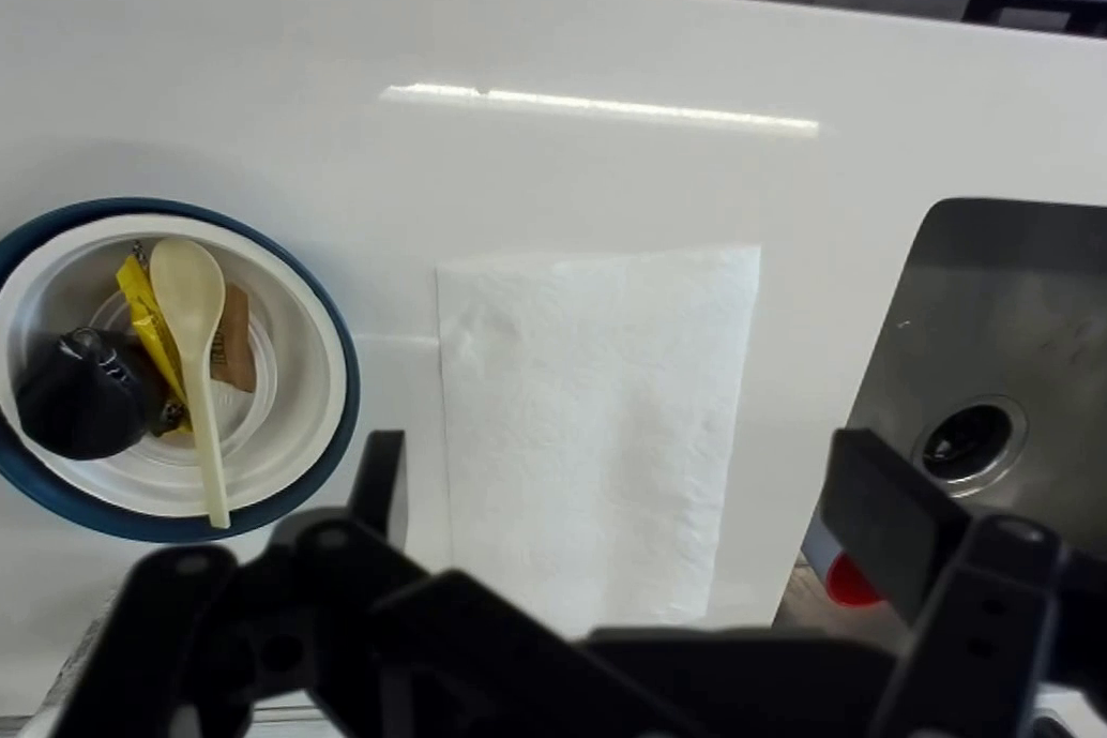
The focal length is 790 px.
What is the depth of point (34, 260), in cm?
32.7
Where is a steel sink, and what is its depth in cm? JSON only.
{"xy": [1056, 298], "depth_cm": 73.7}
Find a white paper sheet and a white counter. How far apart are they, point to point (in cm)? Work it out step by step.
White paper sheet: at (595, 394), depth ≈ 46.3 cm
White counter: at (266, 95), depth ≈ 36.7 cm
Gap in the image plane ≈ 22.2 cm
Depth gap = 46.3 - 36.7 = 9.6 cm
Straight-line distance = √(gap in the image plane² + depth gap²) = √(22.2² + 9.6²) = 24.2 cm
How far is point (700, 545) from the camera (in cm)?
53.1
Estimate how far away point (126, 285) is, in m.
0.339
